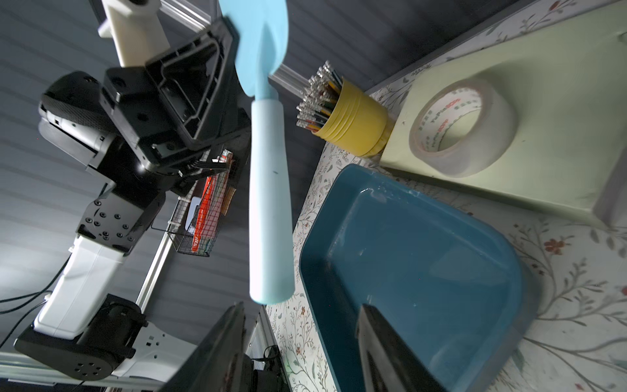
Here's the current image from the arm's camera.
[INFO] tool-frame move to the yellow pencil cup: right by 98 millimeters, up by 6 millimeters, forward by 356 millimeters
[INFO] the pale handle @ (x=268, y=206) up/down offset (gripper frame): up by 34 millimeters
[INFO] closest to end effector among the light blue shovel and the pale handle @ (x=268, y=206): the pale handle
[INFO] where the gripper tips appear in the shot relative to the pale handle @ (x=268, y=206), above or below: below
